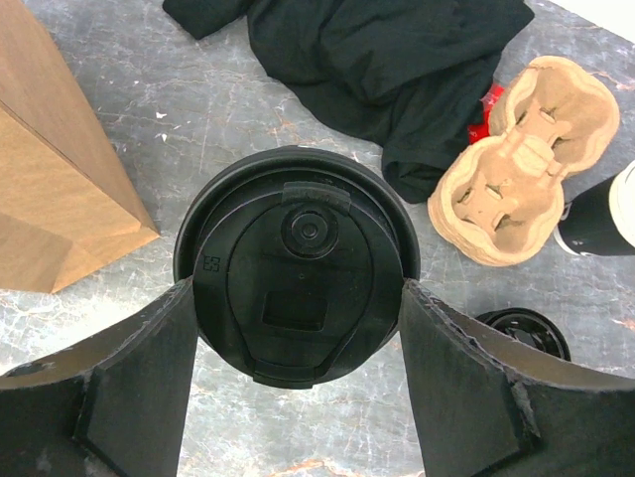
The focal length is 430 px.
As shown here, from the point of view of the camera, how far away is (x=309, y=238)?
0.137 meters

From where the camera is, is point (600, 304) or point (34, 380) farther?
point (600, 304)

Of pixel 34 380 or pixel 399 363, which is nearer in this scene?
pixel 34 380

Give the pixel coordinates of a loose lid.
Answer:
(525, 333)

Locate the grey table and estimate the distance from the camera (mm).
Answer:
(185, 110), 455 mm

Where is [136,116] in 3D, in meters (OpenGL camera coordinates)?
(-0.192, 0.129, -0.448)

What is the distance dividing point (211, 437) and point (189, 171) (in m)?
0.265

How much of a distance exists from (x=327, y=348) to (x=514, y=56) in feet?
1.611

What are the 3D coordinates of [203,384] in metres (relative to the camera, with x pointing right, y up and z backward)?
(-0.110, -0.141, -0.410)

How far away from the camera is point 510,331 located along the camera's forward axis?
415 millimetres

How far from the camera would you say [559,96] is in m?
0.444

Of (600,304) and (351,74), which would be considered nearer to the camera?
(351,74)

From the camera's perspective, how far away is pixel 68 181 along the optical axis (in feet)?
0.794

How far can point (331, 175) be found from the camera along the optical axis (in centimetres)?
14.0

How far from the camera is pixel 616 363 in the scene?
0.459 meters

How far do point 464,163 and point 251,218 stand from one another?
12.16 inches

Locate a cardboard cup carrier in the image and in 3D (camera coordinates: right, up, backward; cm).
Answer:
(521, 164), at (19.0, 6.9, -40.5)

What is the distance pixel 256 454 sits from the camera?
40.5 centimetres

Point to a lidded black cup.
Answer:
[298, 258]

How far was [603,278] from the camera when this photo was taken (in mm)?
473

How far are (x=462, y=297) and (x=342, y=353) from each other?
33.4cm
